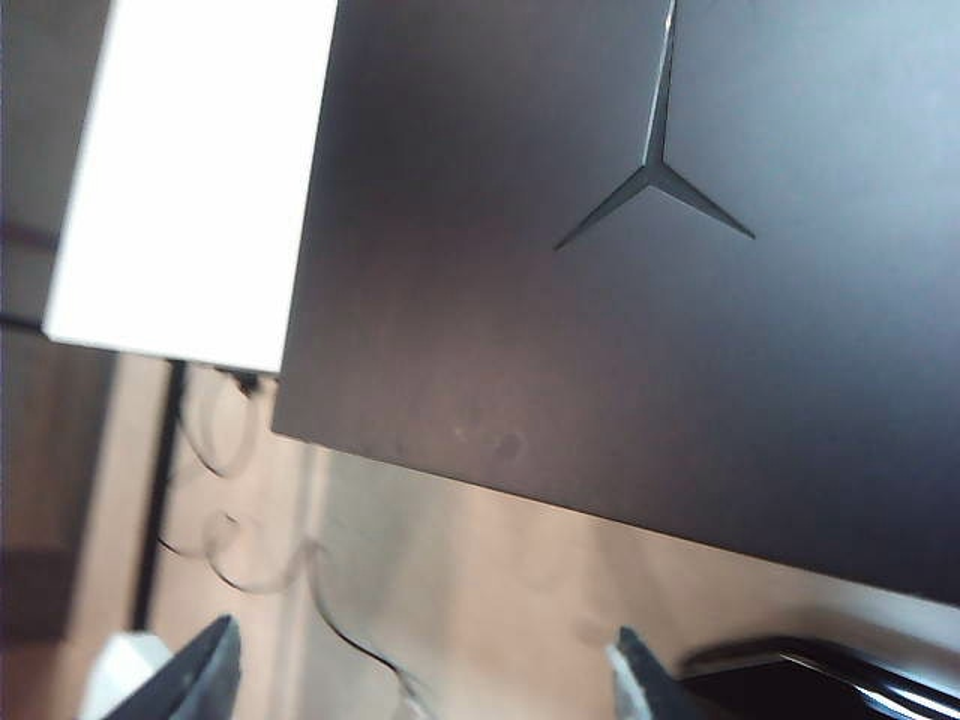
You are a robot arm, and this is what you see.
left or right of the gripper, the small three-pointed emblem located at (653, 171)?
right
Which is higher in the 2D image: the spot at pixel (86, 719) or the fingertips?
the fingertips
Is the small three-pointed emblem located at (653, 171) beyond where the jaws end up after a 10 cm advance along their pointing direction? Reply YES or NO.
YES
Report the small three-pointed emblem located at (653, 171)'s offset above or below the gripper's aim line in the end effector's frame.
2.6 cm up
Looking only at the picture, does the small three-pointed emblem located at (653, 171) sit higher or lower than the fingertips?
higher
